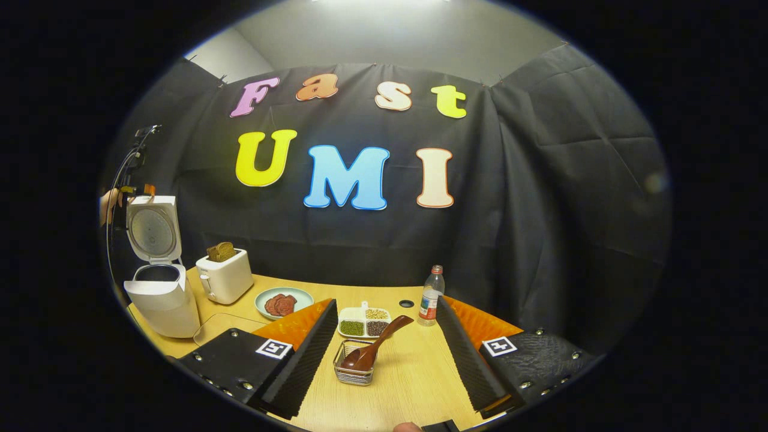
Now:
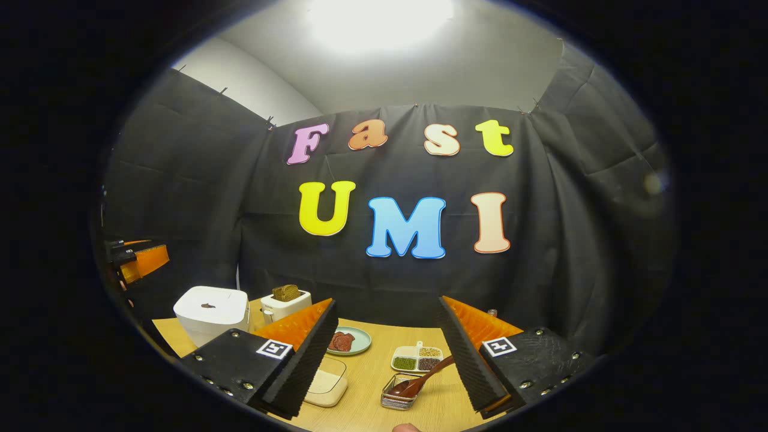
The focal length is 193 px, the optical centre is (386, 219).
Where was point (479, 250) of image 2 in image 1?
[422, 204]
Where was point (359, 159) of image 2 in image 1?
[304, 109]
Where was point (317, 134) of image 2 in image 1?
[265, 87]
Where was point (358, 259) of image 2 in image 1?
[295, 210]
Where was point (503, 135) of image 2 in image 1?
[458, 100]
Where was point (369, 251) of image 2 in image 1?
[307, 201]
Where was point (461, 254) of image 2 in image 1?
[402, 206]
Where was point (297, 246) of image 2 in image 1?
[232, 200]
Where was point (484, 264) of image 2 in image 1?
[426, 219]
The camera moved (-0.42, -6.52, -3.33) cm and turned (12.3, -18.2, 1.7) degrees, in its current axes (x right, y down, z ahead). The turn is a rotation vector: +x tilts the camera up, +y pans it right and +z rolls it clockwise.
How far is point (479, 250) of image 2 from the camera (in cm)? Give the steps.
Same point in image 1: (422, 204)
Lens distortion: too large to triangulate
Estimated depth ≈ 75.7 cm
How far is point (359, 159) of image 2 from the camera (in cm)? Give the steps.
Same point in image 1: (304, 109)
Lens distortion: too large to triangulate
Estimated depth ≈ 99.7 cm
